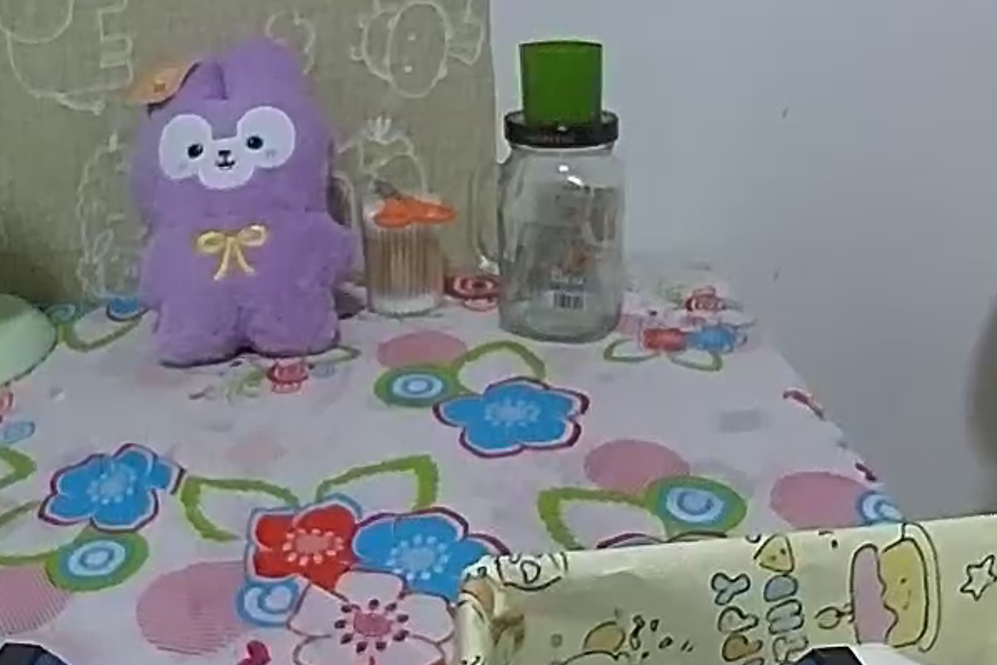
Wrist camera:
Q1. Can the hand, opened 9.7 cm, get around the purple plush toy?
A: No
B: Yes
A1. A

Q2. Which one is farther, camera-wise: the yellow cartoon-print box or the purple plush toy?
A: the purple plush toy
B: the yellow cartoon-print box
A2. A

